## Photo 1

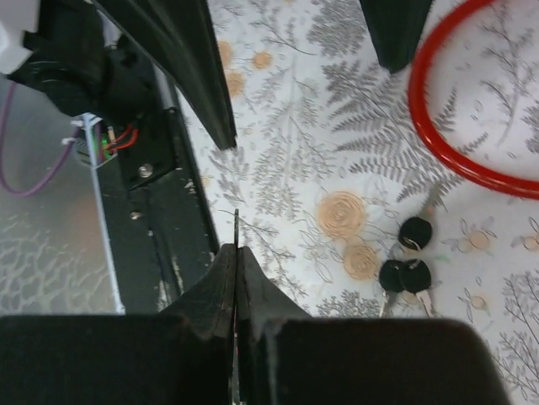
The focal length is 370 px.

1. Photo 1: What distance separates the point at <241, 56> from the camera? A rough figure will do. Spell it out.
Three hundred seventy-four millimetres
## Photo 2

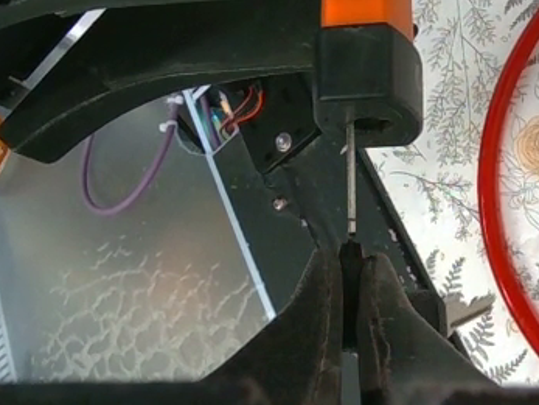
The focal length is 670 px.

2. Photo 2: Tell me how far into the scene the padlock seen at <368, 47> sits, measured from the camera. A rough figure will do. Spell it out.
One hundred thirty-three millimetres
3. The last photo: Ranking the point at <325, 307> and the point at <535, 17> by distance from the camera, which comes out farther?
The point at <535, 17>
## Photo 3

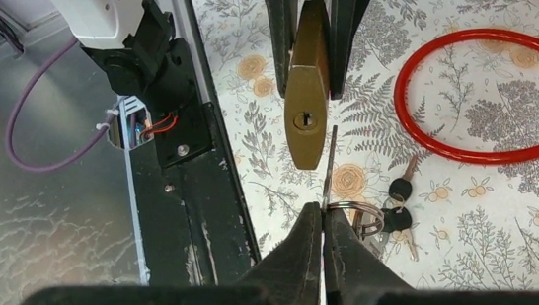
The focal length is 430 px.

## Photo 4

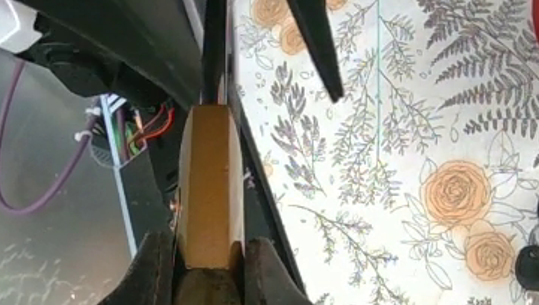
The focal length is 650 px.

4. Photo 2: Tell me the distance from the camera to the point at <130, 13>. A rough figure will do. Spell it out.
One hundred ninety-five millimetres
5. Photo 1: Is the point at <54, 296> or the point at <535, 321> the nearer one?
The point at <535, 321>
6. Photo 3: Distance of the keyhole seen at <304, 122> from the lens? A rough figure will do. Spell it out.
One hundred sixty-eight millimetres
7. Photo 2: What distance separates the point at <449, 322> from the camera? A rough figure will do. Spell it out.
Four hundred thirty-eight millimetres
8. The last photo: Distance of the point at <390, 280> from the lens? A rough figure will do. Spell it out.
Three hundred ninety-four millimetres
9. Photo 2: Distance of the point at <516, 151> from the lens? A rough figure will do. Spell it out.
Four hundred twenty-four millimetres
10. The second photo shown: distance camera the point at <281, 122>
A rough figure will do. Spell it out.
Five hundred forty-eight millimetres
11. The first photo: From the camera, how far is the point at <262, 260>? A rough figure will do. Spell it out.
Three hundred twenty-five millimetres
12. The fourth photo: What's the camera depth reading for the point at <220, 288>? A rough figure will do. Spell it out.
One hundred twenty-three millimetres
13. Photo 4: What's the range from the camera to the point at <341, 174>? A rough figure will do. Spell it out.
Four hundred thirty-five millimetres
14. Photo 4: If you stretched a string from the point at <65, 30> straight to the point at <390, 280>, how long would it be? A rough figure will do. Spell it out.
Two hundred sixty-one millimetres
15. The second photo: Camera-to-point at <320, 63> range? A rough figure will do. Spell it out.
One hundred thirty-seven millimetres
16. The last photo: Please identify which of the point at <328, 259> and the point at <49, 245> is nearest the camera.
The point at <328, 259>
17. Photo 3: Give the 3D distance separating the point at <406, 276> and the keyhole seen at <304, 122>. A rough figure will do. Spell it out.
Two hundred seventy-eight millimetres
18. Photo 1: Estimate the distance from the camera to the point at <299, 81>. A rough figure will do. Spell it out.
Three hundred forty-four millimetres
